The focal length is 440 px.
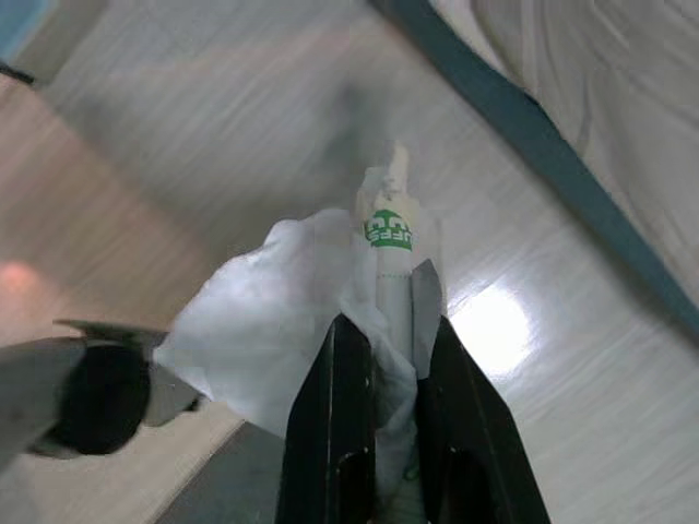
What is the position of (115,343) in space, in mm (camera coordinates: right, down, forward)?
(-200, 75, 376)

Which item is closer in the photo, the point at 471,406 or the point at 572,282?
the point at 471,406

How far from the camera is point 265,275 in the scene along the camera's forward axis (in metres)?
0.130

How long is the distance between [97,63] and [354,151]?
467 mm

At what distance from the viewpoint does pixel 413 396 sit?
0.074m

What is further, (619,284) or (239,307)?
(619,284)

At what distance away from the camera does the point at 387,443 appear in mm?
72

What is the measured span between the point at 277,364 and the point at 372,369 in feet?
0.174

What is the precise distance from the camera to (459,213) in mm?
593

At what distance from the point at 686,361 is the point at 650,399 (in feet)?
0.199

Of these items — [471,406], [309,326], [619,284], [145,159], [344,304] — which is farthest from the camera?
[145,159]

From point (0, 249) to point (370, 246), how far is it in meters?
0.904

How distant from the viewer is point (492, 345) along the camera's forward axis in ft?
1.901

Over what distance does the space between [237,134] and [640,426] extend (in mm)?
666

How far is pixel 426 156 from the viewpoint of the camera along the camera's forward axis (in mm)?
604

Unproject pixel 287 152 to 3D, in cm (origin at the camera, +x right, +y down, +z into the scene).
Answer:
(-9.0, -15.2, 64.9)

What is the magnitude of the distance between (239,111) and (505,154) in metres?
0.391

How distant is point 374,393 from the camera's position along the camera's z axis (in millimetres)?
72

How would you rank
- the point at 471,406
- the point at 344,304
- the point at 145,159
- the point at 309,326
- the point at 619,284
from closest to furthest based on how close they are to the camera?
the point at 471,406 → the point at 344,304 → the point at 309,326 → the point at 619,284 → the point at 145,159

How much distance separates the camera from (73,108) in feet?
2.407

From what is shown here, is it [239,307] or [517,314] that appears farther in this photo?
[517,314]

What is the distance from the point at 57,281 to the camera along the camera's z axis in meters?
0.739

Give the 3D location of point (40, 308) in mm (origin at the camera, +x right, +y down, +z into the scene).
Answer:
(-522, 89, 746)
